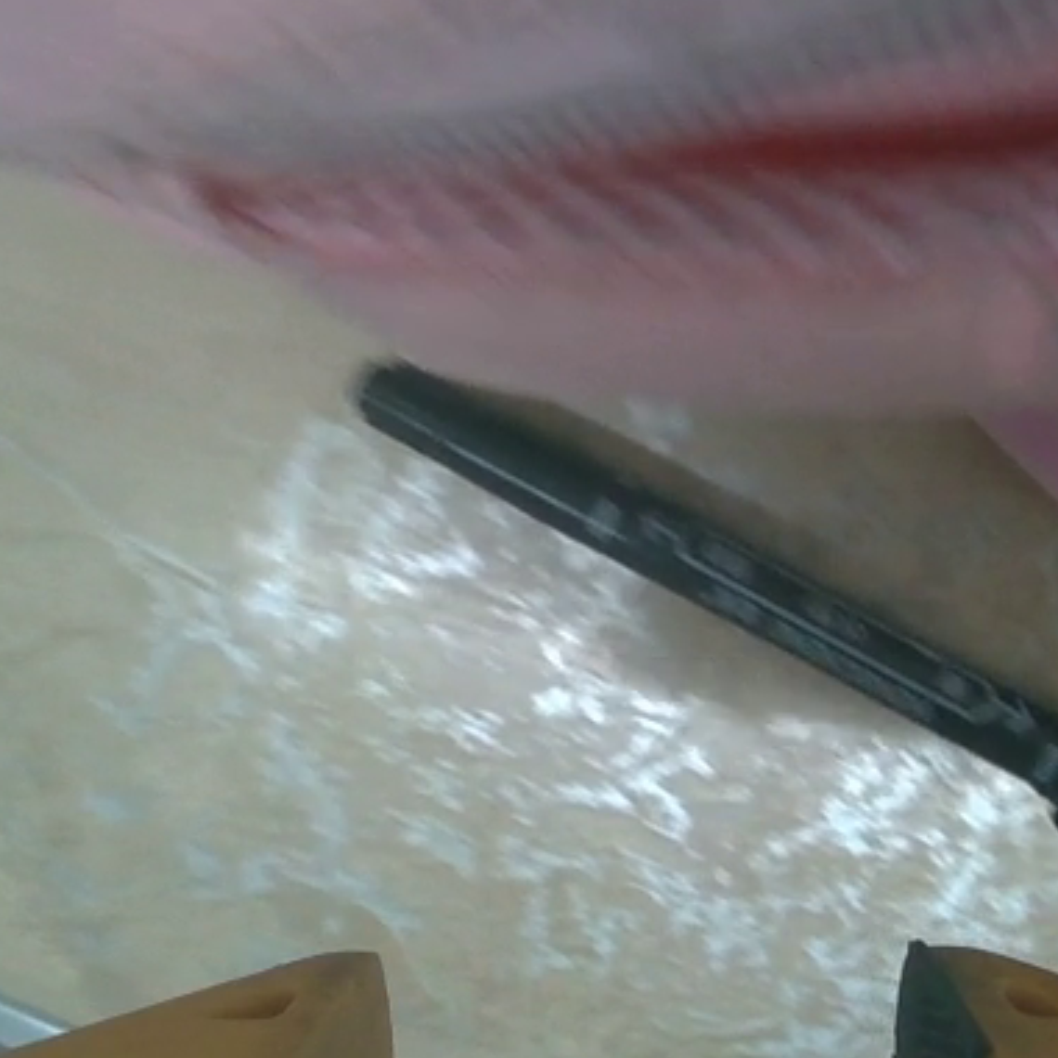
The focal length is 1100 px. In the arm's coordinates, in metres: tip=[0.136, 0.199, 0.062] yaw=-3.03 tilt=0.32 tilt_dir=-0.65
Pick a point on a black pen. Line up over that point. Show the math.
Black pen: pixel (875, 658)
Going straight down, the gripper lands at: (747, 772)
Error right in the image ≈ 0.015 m
Error up in the image ≈ 0.018 m
Image right, in the arm's axes = (cos(yaw), sin(yaw)) = (cos(-3.03), sin(-3.03)) = (-0.994, -0.111)
Image up, in the arm's axes = (-sin(yaw), cos(yaw)) = (0.111, -0.994)
Move = error right · image right + error up · image up = 0.015 · (-0.994, -0.111) + 0.018 · (0.111, -0.994) = (-0.013, -0.020) m
Goal = tip + move = (0.136, 0.199) + (-0.013, -0.020) = (0.123, 0.179) m
Distance to move = √((-0.013)² + (-0.020)²) = 0.024 m
Lined up before the move (within 0.02 m)? 0.024 ≥ 0.02, so no
